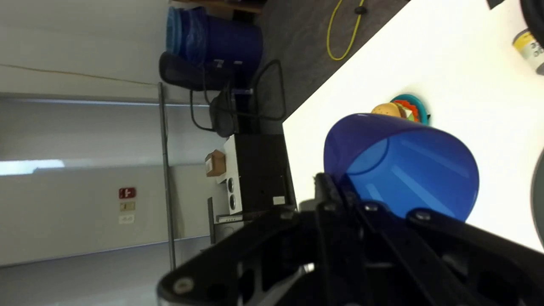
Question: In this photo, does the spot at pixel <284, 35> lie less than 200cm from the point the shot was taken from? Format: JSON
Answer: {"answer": false}

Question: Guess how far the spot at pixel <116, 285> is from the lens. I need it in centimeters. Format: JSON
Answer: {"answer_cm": 239.0}

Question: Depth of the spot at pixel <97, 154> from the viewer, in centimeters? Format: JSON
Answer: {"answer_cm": 259.4}

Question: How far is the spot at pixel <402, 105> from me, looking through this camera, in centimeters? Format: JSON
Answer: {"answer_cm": 51.1}

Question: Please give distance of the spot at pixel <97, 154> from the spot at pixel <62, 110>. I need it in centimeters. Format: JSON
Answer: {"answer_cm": 47.5}

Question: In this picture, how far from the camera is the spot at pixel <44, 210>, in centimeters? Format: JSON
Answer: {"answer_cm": 233.2}

